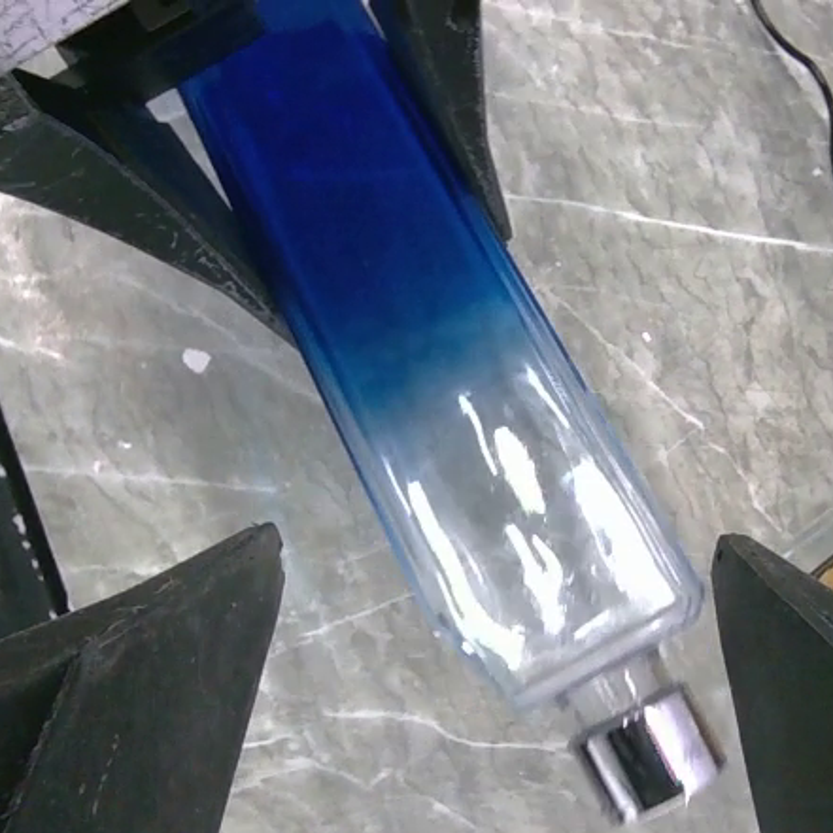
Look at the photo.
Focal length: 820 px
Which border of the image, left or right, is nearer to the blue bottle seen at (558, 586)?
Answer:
right
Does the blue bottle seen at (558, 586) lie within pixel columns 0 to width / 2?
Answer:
no
